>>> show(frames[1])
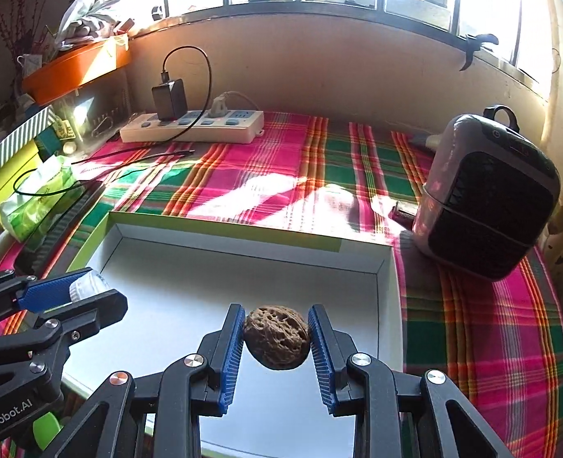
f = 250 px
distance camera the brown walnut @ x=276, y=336 3.7 in
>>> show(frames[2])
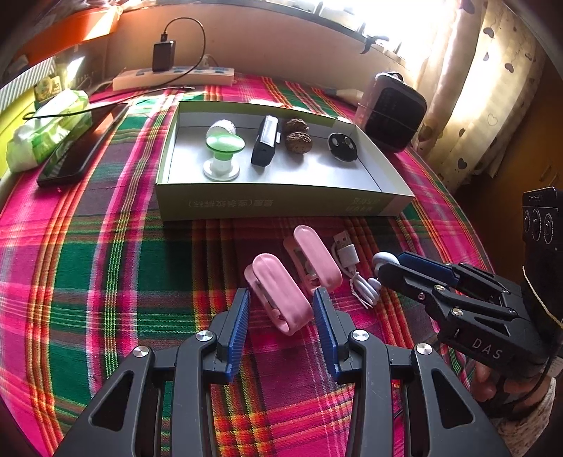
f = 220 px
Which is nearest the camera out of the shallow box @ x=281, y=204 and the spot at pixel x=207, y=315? the spot at pixel x=207, y=315
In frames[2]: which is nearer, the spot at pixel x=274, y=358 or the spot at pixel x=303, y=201 the spot at pixel x=274, y=358
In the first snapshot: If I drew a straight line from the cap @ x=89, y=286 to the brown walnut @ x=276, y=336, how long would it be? 4.1 in
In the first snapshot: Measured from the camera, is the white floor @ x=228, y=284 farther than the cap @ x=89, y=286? yes
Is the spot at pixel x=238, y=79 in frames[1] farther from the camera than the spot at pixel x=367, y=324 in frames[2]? yes
